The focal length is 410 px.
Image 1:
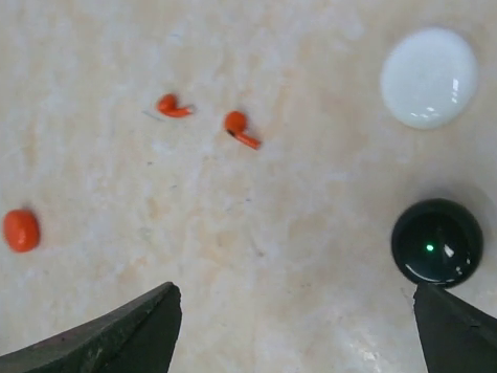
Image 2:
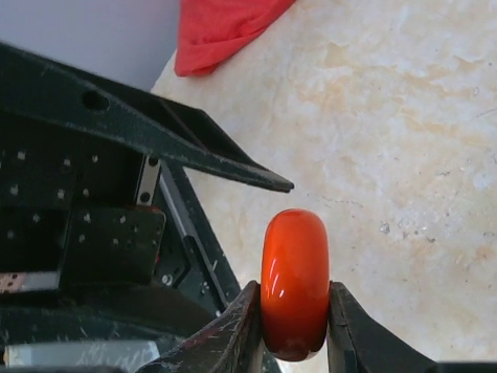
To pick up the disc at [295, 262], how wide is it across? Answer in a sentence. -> A gripper closing on the disc at [295, 262] needs an opening of about 0.019 m.
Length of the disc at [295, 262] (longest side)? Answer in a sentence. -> The physical length of the disc at [295, 262] comes to roughly 0.045 m.
